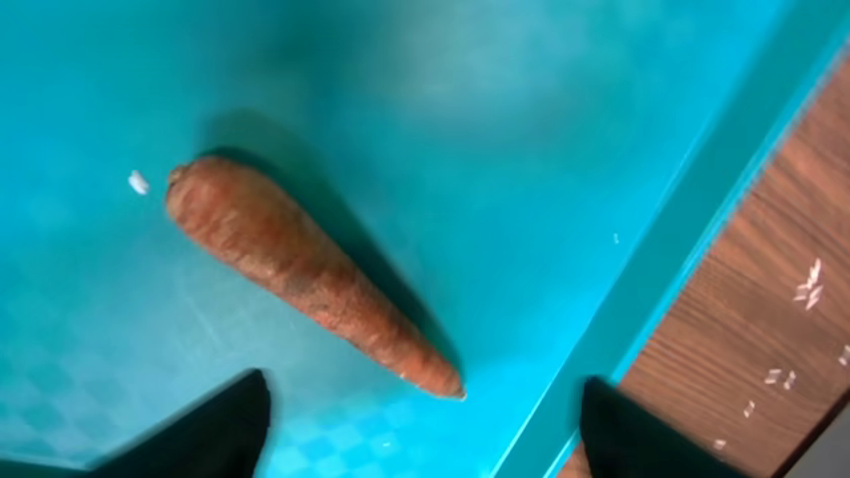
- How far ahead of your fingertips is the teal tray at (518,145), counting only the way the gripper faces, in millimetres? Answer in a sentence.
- Counting only the direction the gripper points, the teal tray at (518,145) is ahead of the jaw tips by 74 millimetres.
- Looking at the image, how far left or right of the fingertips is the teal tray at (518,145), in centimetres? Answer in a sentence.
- The lateral move that lines the hand up with the teal tray at (518,145) is 3 centimetres to the right.
